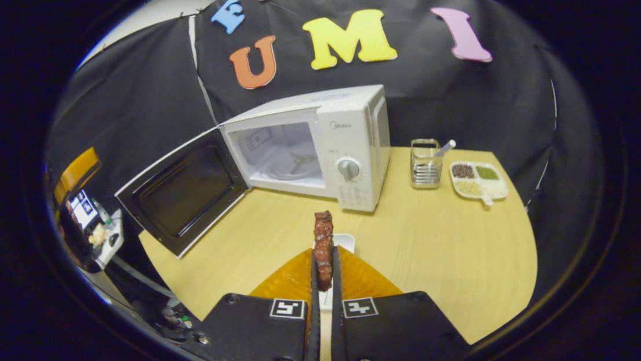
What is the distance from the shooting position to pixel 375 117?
312mm

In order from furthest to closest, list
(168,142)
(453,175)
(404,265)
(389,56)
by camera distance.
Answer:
(168,142)
(389,56)
(453,175)
(404,265)

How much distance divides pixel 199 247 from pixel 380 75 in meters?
0.860

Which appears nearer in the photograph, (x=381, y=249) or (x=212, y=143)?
(x=381, y=249)

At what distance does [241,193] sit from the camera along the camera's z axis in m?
0.568

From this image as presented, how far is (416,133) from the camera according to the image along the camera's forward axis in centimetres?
63.5

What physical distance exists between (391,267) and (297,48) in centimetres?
85.2

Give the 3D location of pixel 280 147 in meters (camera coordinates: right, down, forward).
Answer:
(-0.156, -0.144, 0.708)

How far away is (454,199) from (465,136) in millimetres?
388

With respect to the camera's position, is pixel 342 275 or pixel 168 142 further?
pixel 168 142

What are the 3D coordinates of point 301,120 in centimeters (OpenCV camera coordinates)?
(-3.6, -12.7, 32.8)

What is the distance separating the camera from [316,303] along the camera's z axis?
69 mm

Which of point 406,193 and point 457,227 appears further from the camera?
point 406,193

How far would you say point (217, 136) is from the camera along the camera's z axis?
45.7cm

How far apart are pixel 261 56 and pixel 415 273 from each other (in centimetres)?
97.9

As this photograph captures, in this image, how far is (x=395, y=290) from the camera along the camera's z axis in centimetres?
7.6

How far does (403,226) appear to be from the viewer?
33.7cm

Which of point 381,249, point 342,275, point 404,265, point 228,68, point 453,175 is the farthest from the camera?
point 228,68

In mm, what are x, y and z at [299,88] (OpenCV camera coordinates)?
(-84, -435, 685)

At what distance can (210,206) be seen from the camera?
1.570 feet

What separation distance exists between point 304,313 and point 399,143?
746 millimetres

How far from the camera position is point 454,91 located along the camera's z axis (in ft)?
1.477

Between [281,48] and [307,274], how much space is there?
2.810 feet
